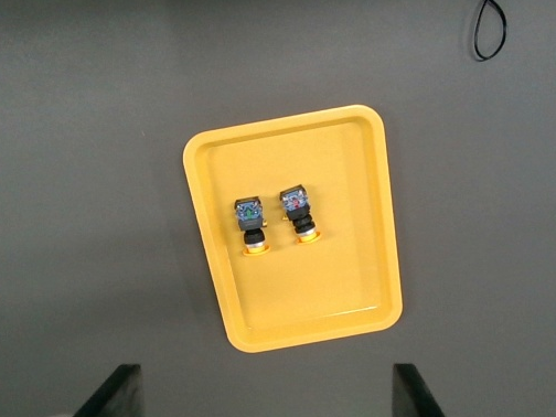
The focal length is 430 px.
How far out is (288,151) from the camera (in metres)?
0.589

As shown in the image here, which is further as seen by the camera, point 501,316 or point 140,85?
point 501,316

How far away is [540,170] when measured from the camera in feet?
1.976

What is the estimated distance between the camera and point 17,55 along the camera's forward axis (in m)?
0.556

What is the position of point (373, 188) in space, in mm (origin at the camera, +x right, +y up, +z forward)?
(133, 28, 596)

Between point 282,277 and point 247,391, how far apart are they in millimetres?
213

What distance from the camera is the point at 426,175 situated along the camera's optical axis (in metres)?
0.602

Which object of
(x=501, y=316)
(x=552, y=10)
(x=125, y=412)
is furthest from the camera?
(x=501, y=316)

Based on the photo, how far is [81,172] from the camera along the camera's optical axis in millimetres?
595

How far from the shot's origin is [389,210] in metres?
0.586

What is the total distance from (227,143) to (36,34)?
272mm

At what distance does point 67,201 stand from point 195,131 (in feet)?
0.684

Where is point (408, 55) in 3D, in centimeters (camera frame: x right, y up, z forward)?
(17.1, 19.9, 56.1)

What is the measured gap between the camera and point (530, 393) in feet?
2.302

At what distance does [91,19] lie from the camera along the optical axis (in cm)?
54.5

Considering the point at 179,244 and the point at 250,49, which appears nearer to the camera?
the point at 250,49

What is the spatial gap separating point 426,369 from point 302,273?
0.891 ft

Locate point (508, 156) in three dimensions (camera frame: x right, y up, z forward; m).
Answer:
(0.325, 0.074, 0.596)

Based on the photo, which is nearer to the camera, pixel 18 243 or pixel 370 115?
pixel 370 115

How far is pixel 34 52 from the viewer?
21.83 inches

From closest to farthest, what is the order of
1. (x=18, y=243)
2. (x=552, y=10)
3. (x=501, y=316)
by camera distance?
(x=552, y=10) → (x=18, y=243) → (x=501, y=316)

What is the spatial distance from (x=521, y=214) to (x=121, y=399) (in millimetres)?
637

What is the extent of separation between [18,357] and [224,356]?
0.326 metres
